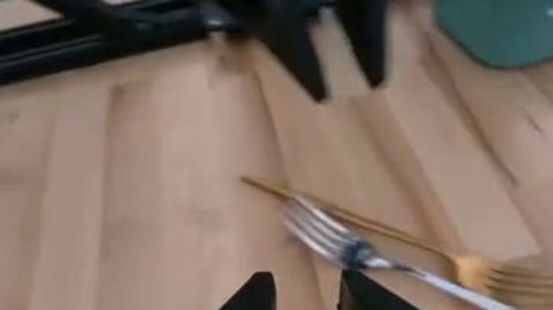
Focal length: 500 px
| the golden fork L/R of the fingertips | Right |
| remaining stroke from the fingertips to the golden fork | 15.0 cm |
